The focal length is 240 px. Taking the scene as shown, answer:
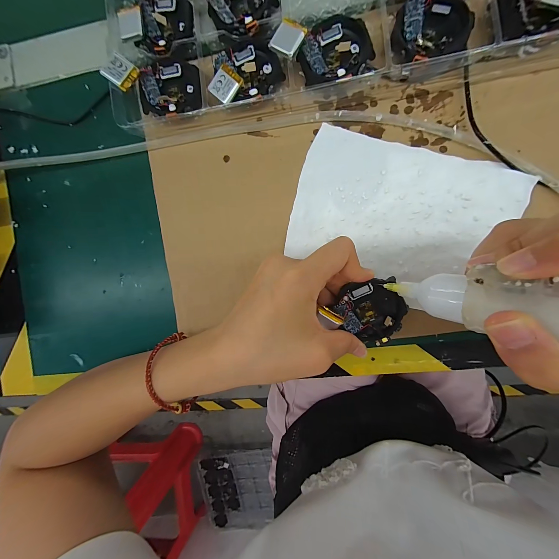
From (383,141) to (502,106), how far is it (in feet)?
0.30

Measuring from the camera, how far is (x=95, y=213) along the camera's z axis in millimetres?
229

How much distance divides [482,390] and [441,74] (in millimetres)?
408

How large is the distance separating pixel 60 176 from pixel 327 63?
26.4 cm

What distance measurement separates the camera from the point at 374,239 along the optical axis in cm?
19.6

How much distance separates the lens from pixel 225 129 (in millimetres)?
208

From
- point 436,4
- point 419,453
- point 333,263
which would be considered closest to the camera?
point 333,263

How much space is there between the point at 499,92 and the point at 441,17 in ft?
0.23

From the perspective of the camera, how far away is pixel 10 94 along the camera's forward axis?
236 millimetres

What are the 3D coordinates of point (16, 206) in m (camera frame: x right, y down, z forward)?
(-0.270, -0.075, 0.247)

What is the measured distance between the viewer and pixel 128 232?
0.23m

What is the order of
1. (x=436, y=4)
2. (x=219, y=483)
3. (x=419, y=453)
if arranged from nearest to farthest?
(x=436, y=4)
(x=419, y=453)
(x=219, y=483)

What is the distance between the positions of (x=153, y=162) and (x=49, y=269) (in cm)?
15.5

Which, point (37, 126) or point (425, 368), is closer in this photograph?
point (425, 368)

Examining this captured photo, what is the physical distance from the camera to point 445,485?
0.19 m

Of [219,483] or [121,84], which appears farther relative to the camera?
[219,483]

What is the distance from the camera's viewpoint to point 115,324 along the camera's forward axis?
0.24 metres

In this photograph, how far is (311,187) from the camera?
0.20 meters

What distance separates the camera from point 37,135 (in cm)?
24.0

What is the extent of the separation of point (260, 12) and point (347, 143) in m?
0.13

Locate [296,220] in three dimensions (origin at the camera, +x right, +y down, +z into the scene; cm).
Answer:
(1.4, -5.0, 20.3)

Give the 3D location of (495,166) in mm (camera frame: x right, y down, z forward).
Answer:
(163, -86, 182)

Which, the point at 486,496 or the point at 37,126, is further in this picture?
the point at 37,126
